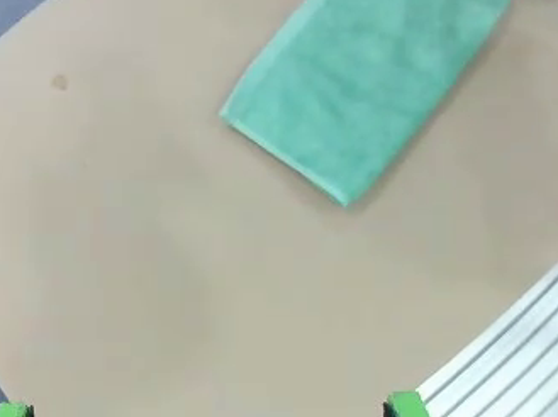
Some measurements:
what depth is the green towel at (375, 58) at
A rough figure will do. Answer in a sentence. As far as I can tell, the green towel at (375, 58) is 65 cm from the camera.
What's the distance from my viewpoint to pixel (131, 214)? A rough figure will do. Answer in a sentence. Relative to the camera, pixel (131, 214) sits at a depth of 62 cm.
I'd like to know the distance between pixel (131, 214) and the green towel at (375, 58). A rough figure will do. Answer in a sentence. The straight-line distance between pixel (131, 214) and the green towel at (375, 58) is 31 cm.
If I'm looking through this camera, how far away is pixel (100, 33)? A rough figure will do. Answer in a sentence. Pixel (100, 33) is at a depth of 66 cm.
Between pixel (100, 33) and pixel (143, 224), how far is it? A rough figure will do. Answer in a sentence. distance from pixel (143, 224) to pixel (100, 33) is roughly 23 cm
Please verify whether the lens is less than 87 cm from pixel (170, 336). Yes
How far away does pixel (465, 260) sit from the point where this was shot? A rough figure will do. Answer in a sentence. The camera depth at pixel (465, 260) is 61 cm.
